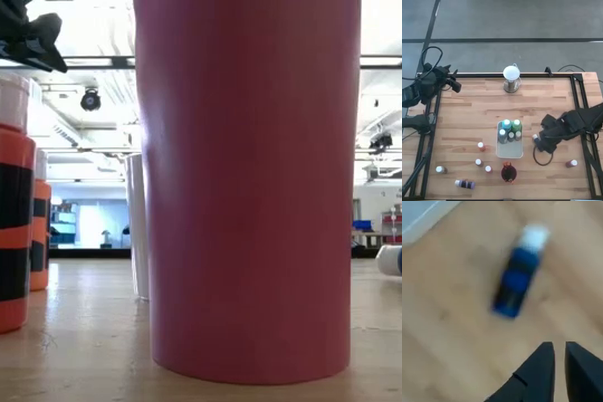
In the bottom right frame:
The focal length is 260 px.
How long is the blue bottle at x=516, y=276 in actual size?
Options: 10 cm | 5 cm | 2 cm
10 cm
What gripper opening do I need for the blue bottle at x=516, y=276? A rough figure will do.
3 cm
